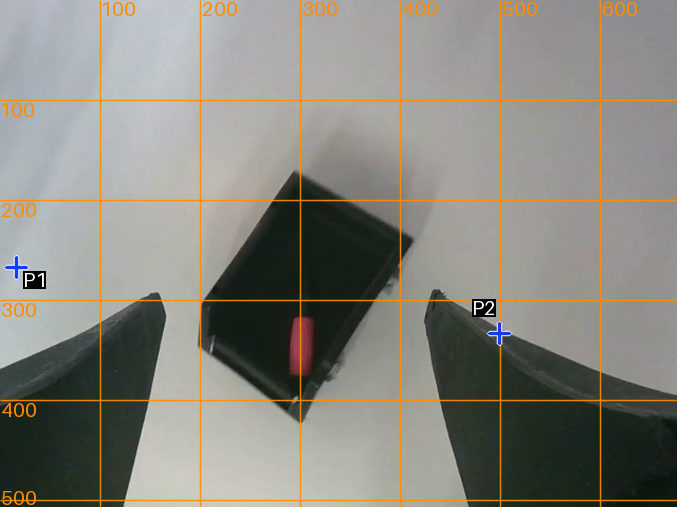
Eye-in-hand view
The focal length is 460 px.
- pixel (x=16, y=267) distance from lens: 18.6 in
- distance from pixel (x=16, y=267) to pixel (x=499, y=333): 21.0 in
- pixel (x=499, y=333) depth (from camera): 4.5 in
